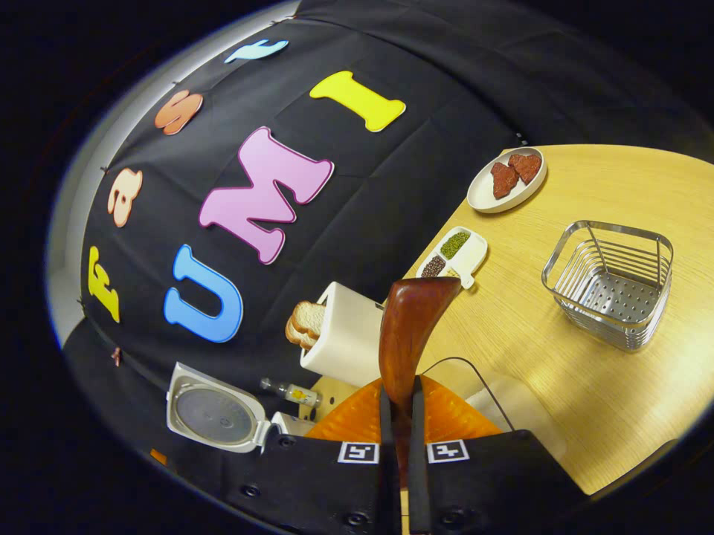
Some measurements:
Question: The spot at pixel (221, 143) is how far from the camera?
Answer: Somewhere near 21.1 inches.

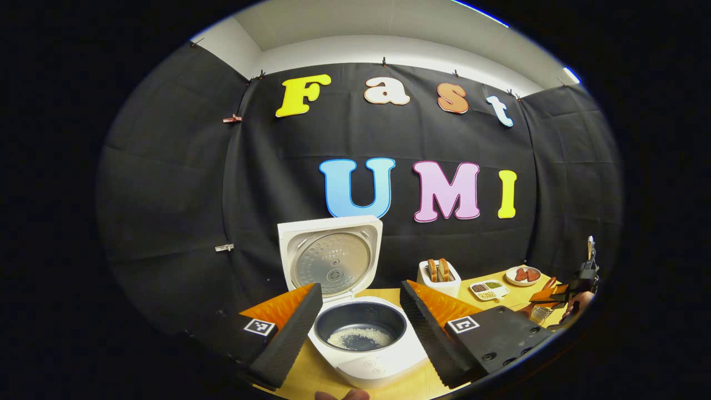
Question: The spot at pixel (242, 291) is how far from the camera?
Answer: Somewhere near 27.3 inches.

